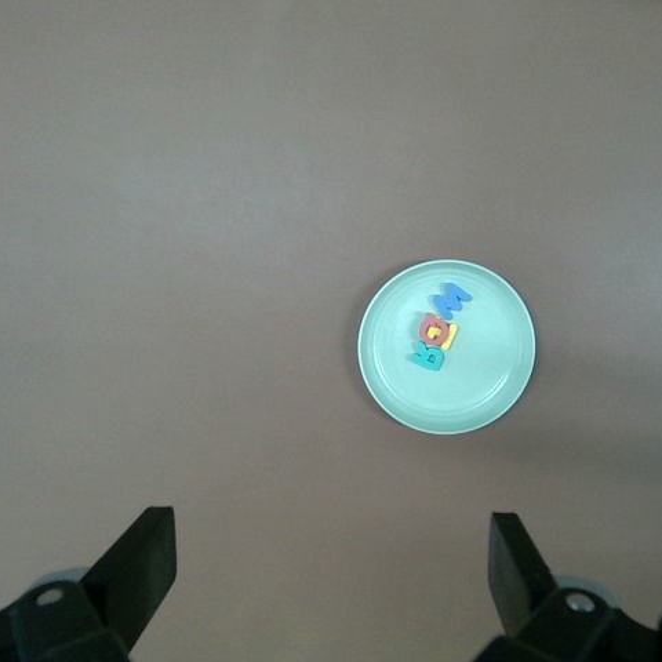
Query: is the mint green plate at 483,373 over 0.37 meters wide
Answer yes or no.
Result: no
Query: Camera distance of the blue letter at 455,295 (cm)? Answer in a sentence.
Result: In this image, the depth of the blue letter at 455,295 is roughly 61.3 centimeters.
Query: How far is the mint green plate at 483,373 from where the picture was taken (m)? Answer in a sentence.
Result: The mint green plate at 483,373 has a depth from the camera of 0.622 meters.
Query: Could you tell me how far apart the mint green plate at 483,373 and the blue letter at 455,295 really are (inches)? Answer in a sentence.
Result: A string stretched from the mint green plate at 483,373 to the blue letter at 455,295 would measure 3.8 inches.
